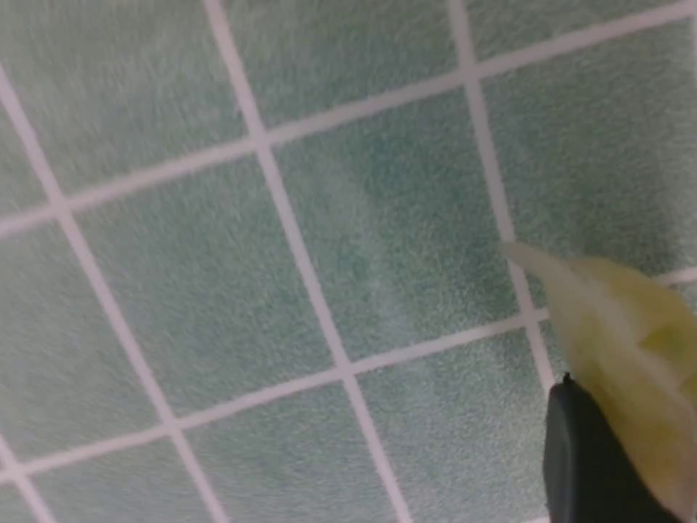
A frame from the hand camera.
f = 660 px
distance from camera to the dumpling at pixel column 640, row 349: 9.9cm.
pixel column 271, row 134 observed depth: 12.6cm.
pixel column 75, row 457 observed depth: 14.8cm.
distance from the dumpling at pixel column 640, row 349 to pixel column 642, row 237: 3.9cm.
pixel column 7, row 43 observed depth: 12.3cm.
